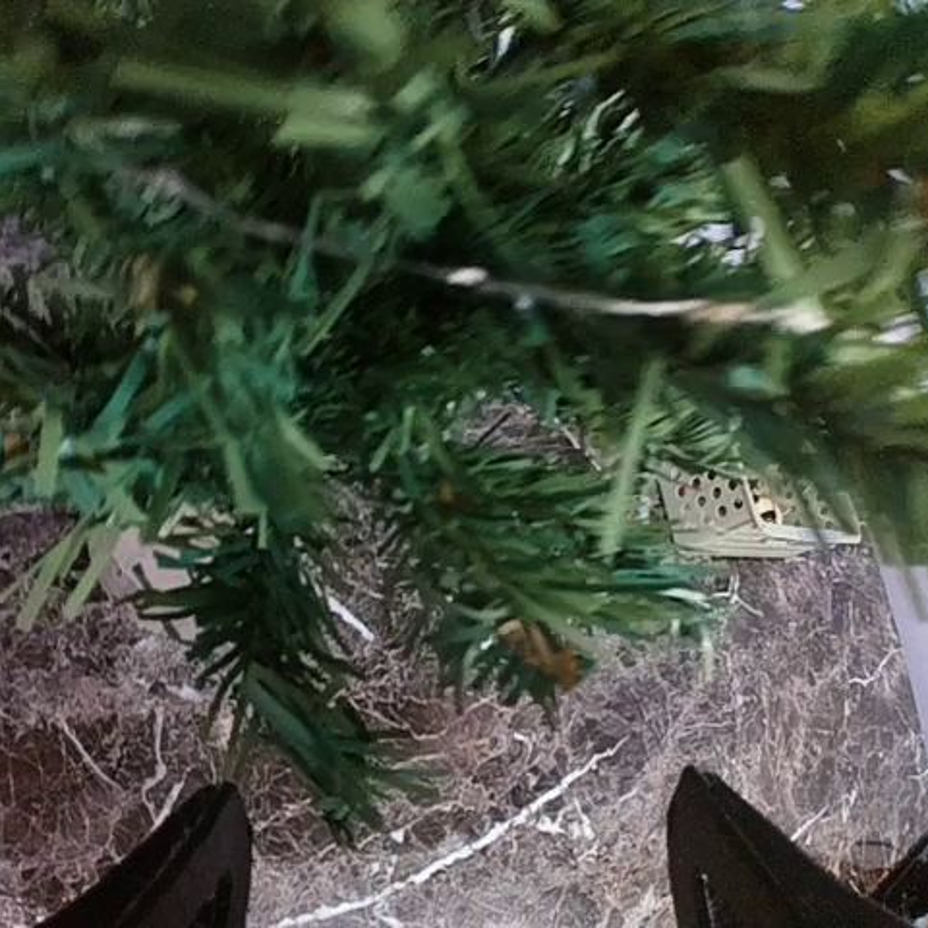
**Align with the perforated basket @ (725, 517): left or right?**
right

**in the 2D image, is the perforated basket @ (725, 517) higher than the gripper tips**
yes

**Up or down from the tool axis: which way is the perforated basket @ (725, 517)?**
down

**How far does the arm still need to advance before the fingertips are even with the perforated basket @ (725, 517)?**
35.7 cm

